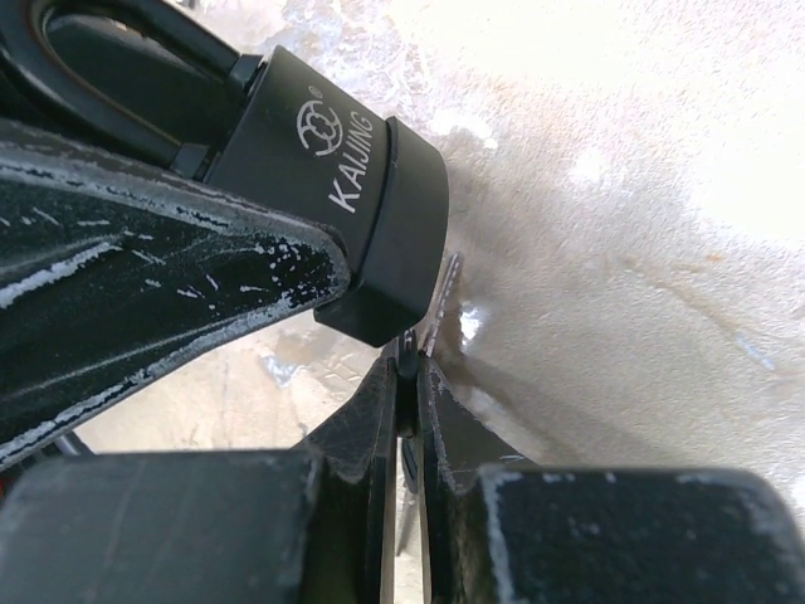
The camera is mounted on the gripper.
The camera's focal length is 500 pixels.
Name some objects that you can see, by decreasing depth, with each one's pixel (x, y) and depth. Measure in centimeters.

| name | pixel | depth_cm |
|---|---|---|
| black padlock | [301, 146] | 9.6 |
| scratched black metal bar | [117, 273] | 7.7 |

